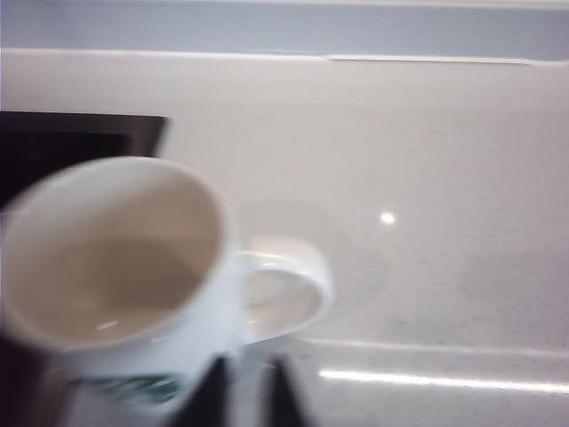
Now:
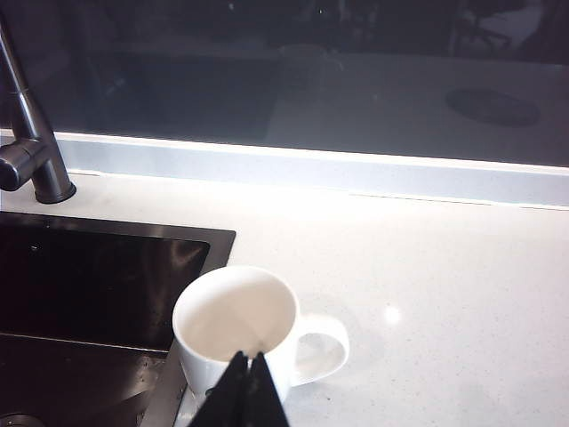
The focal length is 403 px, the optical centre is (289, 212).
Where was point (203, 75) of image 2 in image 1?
out of view
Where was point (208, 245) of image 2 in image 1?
[123, 138]
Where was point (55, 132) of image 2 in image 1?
out of view
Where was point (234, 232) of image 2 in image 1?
[161, 119]
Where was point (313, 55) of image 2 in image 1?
out of view
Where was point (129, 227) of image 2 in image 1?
[10, 120]
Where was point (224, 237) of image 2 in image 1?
[146, 127]
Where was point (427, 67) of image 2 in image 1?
out of view
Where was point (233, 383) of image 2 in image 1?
on the gripper
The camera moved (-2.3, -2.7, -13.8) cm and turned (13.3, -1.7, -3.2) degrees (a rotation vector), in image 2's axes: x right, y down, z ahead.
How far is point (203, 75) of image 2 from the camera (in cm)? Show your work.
Match in image 1: out of view, so can't triangulate
Depth by eye ~ 50.4 cm
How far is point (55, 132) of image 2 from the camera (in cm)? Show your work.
Match in image 1: out of view, so can't triangulate
Depth by eye ~ 56.6 cm
